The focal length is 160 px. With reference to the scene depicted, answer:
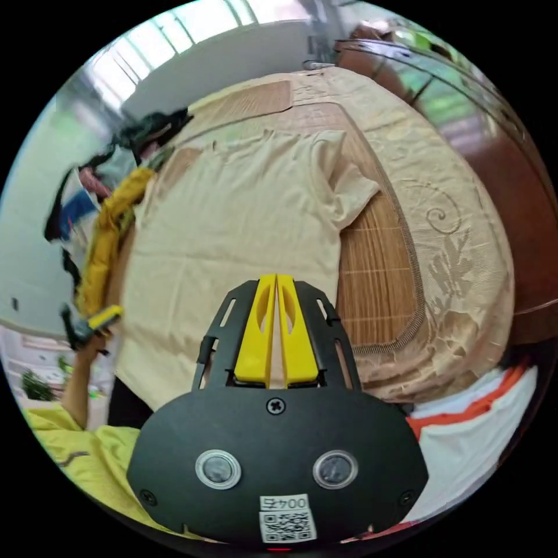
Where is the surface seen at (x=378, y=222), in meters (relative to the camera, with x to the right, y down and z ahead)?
(0.163, -0.098, 0.220)

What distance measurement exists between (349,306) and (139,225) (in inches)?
24.12

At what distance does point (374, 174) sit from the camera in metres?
0.239

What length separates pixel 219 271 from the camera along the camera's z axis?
0.916ft

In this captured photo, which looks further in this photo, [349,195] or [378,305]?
[349,195]

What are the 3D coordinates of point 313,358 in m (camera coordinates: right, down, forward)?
(0.016, 0.033, 0.065)

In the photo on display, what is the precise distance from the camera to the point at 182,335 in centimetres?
27.2

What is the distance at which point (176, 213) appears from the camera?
0.350 meters

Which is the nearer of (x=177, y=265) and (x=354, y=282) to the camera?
(x=354, y=282)

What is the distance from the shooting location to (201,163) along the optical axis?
37.5 cm

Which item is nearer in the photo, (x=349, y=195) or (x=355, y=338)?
(x=355, y=338)

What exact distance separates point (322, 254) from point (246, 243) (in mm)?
132

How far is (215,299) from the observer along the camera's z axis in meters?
0.270

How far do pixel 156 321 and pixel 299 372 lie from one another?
370 millimetres

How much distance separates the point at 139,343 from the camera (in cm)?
30.6

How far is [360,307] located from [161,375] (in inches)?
16.44

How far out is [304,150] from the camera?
0.951 feet

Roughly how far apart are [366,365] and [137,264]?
1.887 ft

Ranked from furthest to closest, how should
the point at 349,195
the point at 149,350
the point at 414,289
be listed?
the point at 149,350 → the point at 349,195 → the point at 414,289

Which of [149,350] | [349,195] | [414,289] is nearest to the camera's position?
[414,289]

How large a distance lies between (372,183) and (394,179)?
0.055 m

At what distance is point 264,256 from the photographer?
0.860 ft

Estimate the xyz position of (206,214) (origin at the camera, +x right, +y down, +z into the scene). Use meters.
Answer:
(-0.156, -0.152, 0.318)
